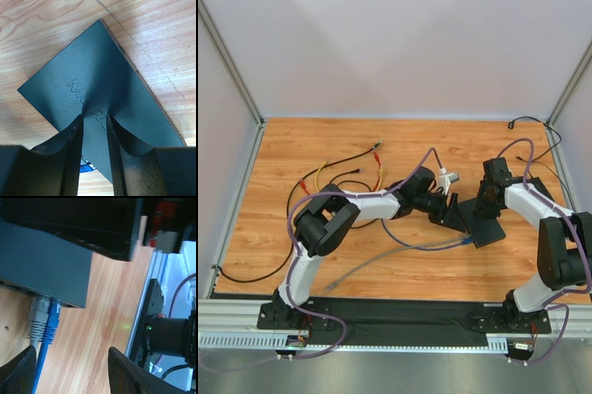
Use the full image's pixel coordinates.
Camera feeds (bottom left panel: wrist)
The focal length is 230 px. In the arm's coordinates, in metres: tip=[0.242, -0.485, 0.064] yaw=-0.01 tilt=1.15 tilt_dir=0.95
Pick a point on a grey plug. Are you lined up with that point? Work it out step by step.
Grey plug: at (38, 317)
Spot straight below the gripper: (19, 347)
Offset right in the image ~ 0.004 m
Offset up in the image ~ 0.024 m
Image right, in the arm's axes = (cos(yaw), sin(yaw)) = (cos(-0.01), sin(-0.01)) = (1.000, -0.010)
Image up, in the arm's axes = (-sin(yaw), cos(yaw)) = (0.010, 1.000)
Move = offset right * image right + offset up * image up = 0.004 * (1.000, -0.010) + 0.024 * (0.010, 1.000) = (0.004, 0.024) m
New position = tip + move = (0.242, -0.485) + (0.004, 0.024) = (0.246, -0.461) m
Length of the move = sqrt(0.004**2 + 0.024**2) = 0.024 m
Lined up (within 0.02 m)? 0.024 >= 0.02, so no
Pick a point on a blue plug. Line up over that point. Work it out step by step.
Blue plug: at (53, 320)
Spot straight below the gripper: (19, 347)
Offset right in the image ~ 0.022 m
Offset up in the image ~ 0.021 m
Image right, in the arm's axes = (cos(yaw), sin(yaw)) = (cos(-0.01), sin(-0.01)) = (1.000, -0.010)
Image up, in the arm's axes = (-sin(yaw), cos(yaw)) = (0.010, 1.000)
Move = offset right * image right + offset up * image up = 0.022 * (1.000, -0.010) + 0.021 * (0.010, 1.000) = (0.022, 0.021) m
New position = tip + move = (0.242, -0.485) + (0.022, 0.021) = (0.264, -0.464) m
Length of the move = sqrt(0.022**2 + 0.021**2) = 0.030 m
Lined up already (within 0.02 m)? 0.030 >= 0.02, so no
